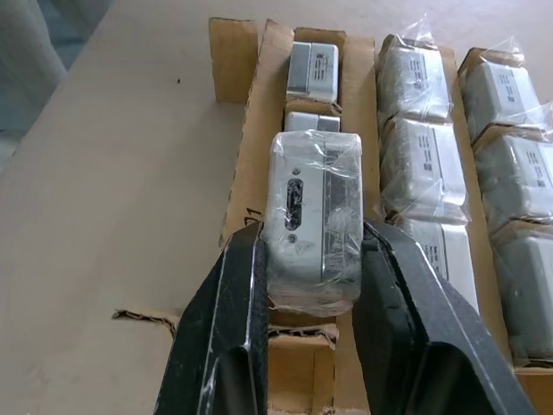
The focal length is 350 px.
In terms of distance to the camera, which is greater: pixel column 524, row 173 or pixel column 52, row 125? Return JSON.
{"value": "pixel column 52, row 125"}
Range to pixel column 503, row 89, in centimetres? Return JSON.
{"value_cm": 16.2}
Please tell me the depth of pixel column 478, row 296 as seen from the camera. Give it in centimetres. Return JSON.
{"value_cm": 12.7}
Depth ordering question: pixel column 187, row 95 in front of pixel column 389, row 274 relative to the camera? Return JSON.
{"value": false}
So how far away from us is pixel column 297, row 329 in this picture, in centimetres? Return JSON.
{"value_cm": 9.8}
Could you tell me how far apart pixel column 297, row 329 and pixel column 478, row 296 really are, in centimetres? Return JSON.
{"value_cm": 7.4}
